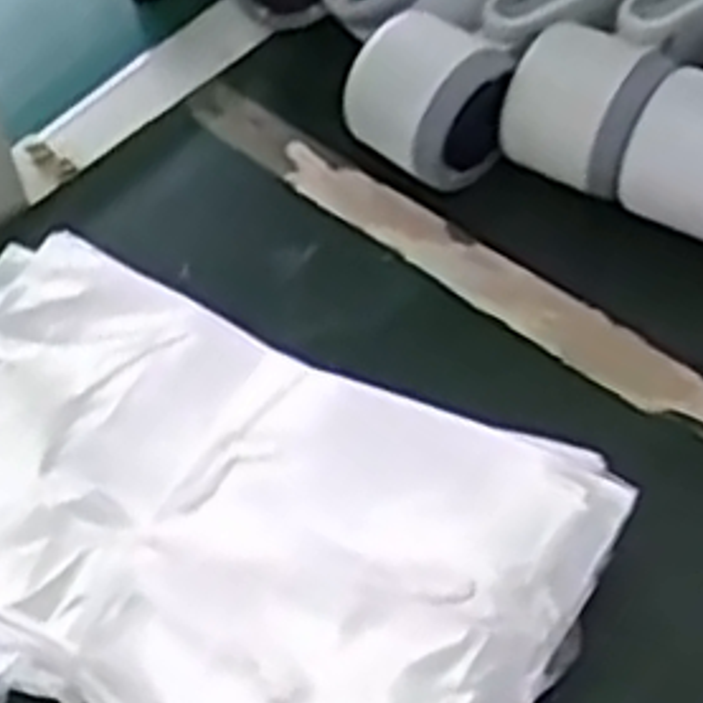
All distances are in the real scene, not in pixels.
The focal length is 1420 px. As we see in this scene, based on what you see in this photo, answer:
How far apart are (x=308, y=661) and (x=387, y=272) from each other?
217mm

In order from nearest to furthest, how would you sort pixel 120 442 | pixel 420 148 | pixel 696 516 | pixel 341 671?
pixel 341 671
pixel 120 442
pixel 696 516
pixel 420 148

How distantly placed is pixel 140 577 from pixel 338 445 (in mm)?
82

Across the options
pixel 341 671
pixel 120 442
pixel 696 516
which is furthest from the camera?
pixel 696 516

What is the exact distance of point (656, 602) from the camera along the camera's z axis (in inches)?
21.76

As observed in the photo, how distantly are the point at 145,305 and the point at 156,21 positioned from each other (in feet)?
0.916

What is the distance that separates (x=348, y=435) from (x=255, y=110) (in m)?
0.229

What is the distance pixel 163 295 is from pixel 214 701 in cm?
16.1

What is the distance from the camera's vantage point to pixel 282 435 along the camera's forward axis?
1.564ft

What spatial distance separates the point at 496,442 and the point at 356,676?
10.3cm

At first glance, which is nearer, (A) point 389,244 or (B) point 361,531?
(B) point 361,531

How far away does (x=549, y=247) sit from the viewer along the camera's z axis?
1.944ft

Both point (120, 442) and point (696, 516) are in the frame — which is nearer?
point (120, 442)

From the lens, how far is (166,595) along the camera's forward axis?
431 mm

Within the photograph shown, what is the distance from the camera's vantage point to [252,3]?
0.667m

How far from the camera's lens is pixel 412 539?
1.452 ft

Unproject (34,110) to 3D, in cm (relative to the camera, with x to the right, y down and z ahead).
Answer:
(-19.3, -14.5, 87.0)

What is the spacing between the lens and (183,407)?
48.7cm

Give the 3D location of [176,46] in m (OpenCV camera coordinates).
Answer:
(-0.083, -0.142, 0.683)

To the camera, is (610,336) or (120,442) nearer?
(120,442)

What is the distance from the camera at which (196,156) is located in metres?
0.645

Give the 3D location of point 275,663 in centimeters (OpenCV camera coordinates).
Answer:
(-2.3, 9.3, 41.7)

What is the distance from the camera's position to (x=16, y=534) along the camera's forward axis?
44.9 cm
